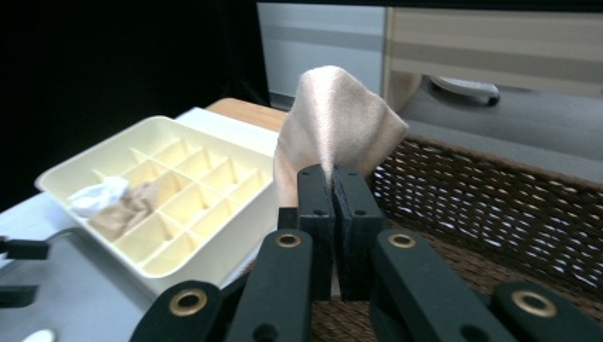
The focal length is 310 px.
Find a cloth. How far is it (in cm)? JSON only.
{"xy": [123, 215], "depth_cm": 35.8}
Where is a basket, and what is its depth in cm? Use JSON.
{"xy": [505, 215], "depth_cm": 30.6}
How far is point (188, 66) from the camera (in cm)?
148.0
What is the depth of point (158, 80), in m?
1.377
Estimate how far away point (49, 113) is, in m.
1.066
